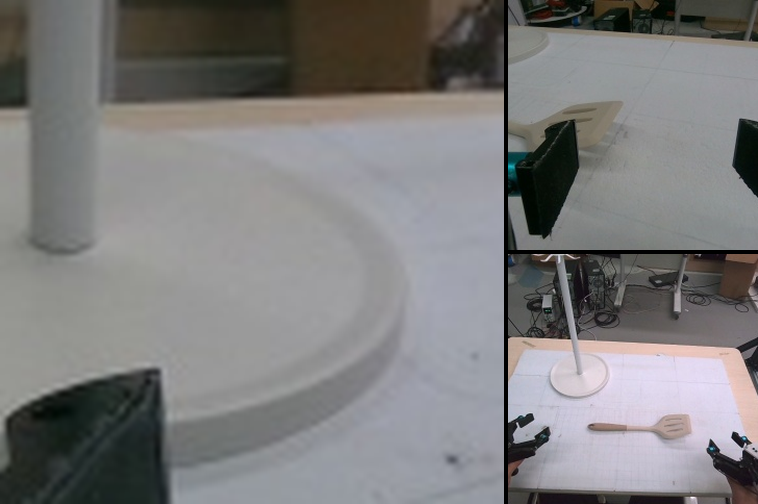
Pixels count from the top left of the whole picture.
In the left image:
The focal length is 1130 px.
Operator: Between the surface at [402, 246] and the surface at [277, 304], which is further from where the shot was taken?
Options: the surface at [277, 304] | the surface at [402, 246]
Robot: the surface at [402, 246]
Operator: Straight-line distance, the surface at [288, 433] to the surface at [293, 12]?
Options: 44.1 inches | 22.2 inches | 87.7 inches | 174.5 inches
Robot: 87.7 inches
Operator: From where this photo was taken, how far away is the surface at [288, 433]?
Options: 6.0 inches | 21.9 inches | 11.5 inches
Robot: 11.5 inches
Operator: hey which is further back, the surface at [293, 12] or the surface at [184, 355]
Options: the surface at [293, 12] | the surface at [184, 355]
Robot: the surface at [293, 12]
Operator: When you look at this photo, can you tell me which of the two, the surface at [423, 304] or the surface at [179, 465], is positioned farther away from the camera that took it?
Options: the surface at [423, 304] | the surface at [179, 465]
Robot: the surface at [423, 304]
